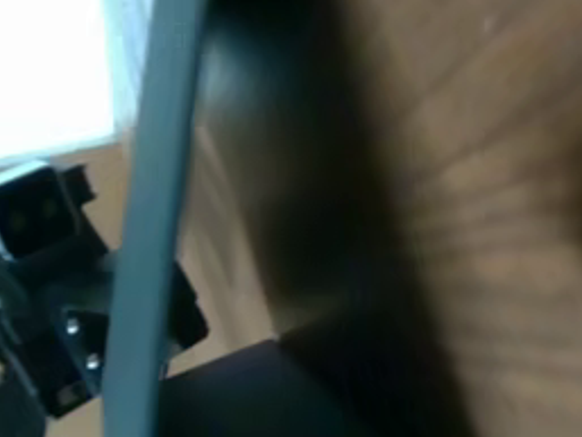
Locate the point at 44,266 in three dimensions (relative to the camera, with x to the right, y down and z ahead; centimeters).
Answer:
(-13.3, 2.6, 40.5)

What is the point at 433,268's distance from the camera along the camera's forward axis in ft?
0.464

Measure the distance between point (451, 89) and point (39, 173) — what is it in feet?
1.048

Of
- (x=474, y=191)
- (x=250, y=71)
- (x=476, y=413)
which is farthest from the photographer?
(x=250, y=71)

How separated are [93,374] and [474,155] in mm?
310

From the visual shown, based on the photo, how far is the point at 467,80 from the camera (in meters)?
0.106

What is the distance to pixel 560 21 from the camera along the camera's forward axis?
0.272 feet

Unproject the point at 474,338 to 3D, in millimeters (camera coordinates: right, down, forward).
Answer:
(34, 22, 135)

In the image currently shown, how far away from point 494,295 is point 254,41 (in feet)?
0.374

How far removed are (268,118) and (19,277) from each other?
0.239m

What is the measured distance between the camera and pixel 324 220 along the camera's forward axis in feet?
0.667

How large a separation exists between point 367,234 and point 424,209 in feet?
0.118

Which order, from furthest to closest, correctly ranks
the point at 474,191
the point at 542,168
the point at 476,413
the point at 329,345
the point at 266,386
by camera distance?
the point at 266,386
the point at 329,345
the point at 476,413
the point at 474,191
the point at 542,168

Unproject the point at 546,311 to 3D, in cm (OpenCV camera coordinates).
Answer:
(3.8, 1.4, 10.7)

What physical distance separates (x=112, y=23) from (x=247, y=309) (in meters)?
0.289

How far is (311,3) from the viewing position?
0.156 metres

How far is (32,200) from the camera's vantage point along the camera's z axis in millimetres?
391

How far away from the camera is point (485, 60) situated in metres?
0.100

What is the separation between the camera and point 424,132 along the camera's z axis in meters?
0.126

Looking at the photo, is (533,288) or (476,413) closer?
(533,288)

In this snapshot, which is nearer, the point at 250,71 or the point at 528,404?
the point at 528,404

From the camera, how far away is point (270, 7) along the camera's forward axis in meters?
0.182

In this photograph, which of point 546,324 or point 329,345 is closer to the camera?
point 546,324
